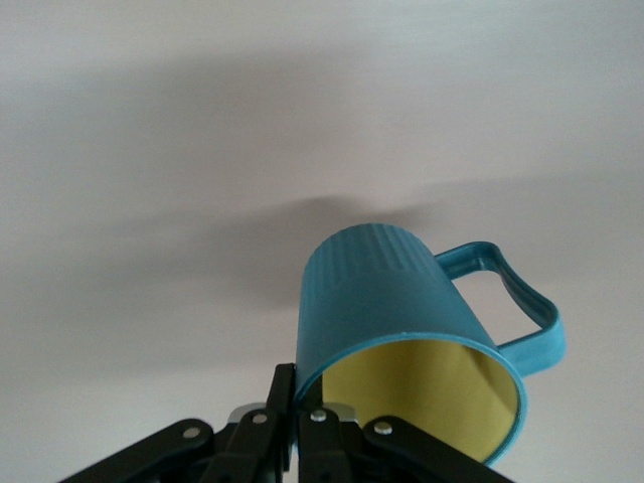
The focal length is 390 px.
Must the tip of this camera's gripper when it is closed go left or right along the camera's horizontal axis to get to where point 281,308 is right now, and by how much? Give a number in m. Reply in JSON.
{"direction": "left", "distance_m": 0.025}

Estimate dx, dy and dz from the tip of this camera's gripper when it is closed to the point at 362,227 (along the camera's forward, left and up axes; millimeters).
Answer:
(36, -30, 68)

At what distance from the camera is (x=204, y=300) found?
0.317 meters

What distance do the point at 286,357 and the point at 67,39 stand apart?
277 millimetres

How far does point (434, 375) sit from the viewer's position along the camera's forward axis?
0.627ft

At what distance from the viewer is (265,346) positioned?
338 mm

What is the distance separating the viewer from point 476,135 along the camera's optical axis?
254 mm

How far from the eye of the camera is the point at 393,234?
0.195m

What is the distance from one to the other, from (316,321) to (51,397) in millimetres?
358

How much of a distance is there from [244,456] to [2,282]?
327 mm

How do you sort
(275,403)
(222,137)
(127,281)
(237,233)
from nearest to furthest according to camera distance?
(275,403) < (222,137) < (237,233) < (127,281)

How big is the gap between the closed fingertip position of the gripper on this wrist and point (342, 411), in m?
0.036

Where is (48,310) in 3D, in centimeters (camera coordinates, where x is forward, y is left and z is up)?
(32.5, 23.2, -5.7)

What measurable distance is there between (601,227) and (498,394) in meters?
0.198

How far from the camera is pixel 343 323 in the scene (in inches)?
5.49

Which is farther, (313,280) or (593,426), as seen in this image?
(593,426)

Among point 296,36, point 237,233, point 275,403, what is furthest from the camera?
point 237,233

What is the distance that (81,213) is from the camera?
0.934 feet

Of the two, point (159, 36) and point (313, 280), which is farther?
point (159, 36)

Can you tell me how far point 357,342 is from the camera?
0.416 ft

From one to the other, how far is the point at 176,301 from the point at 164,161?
11.7 centimetres

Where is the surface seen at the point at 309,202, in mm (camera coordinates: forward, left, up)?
(278, 11, 29)

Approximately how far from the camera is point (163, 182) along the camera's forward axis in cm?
27.3

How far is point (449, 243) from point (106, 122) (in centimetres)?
25.2

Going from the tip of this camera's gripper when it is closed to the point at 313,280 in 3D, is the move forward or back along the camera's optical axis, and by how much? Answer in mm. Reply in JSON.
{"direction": "forward", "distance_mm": 20}

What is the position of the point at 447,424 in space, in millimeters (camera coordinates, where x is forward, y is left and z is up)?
(173, -55, -81)

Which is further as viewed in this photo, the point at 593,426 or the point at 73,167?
the point at 593,426
